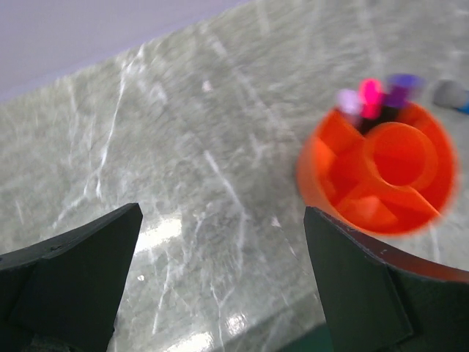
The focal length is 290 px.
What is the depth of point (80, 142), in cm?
35.7
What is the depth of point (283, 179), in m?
0.37
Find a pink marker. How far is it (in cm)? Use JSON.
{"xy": [370, 91], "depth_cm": 26.4}
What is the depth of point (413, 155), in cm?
27.9
